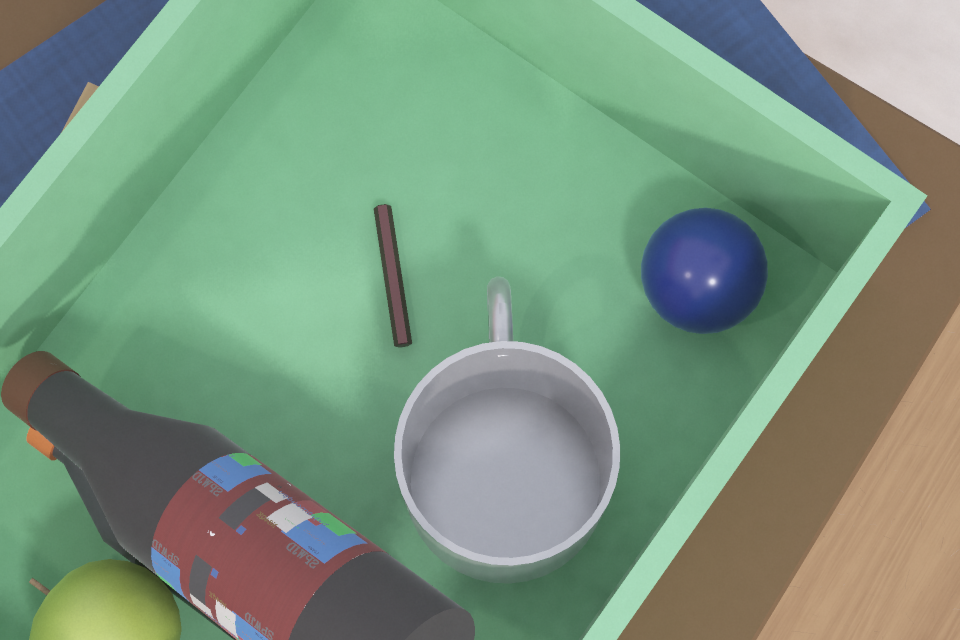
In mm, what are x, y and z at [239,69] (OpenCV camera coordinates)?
(-112, -116, 844)

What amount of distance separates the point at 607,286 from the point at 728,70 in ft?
0.458

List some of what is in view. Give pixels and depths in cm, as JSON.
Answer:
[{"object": "mug", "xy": [506, 455], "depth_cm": 82.3}, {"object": "bottle", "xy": [227, 522], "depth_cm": 68.3}]

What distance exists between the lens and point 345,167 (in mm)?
858

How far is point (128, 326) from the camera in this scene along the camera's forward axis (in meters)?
0.841

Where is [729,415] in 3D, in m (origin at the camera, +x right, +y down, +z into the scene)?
(0.114, 0.044, 0.831)

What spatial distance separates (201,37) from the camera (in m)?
0.778

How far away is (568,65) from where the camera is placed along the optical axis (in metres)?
0.837

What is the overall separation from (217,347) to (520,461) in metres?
0.150

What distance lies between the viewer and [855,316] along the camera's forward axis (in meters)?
0.845

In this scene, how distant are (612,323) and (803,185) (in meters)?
0.116

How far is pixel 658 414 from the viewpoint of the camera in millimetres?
831

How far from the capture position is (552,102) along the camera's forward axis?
0.864 meters

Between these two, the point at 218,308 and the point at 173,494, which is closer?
the point at 173,494

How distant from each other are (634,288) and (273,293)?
0.551ft

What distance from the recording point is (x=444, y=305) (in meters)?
0.843

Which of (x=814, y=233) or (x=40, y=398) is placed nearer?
(x=40, y=398)
